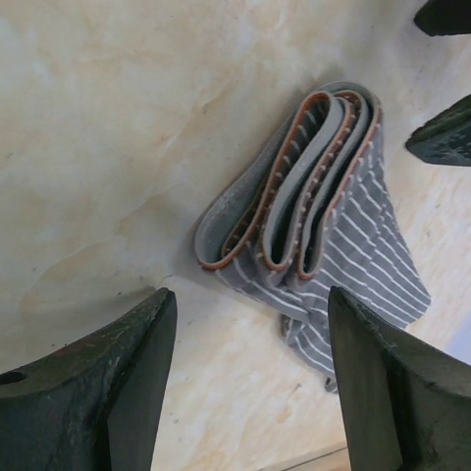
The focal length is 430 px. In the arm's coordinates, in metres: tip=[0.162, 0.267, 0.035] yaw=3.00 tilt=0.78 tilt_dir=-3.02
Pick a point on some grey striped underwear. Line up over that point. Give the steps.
Grey striped underwear: pixel (298, 235)
Going straight down, the gripper lands at: (238, 286)
Gap right in the image ≈ 0.010 m
Gap up in the image ≈ 0.027 m
Image right, in the arm's axes = (cos(yaw), sin(yaw)) = (cos(3.00), sin(3.00)) = (-0.990, 0.141)
Image up, in the arm's axes = (-sin(yaw), cos(yaw)) = (-0.141, -0.990)
Move = gap right · image right + gap up · image up = 0.010 · (-0.990, 0.141) + 0.027 · (-0.141, -0.990) = (-0.014, -0.025) m
Target = tip + move = (0.162, 0.267) + (-0.014, -0.025) = (0.148, 0.242) m
Length of the move = √((-0.014)² + (-0.025)²) = 0.029 m
Lined up before moving (within 0.02 m)? 0.029 ≥ 0.02, so no
